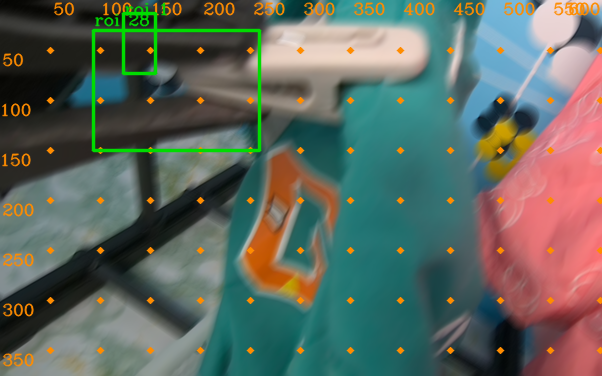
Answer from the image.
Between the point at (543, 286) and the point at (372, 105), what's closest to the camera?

The point at (372, 105).

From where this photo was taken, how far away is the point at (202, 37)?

83 mm.

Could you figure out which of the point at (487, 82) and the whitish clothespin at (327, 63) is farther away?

The point at (487, 82).

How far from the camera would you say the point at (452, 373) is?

74 mm.

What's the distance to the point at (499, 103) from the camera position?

426 mm.

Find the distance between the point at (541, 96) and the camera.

384 mm.

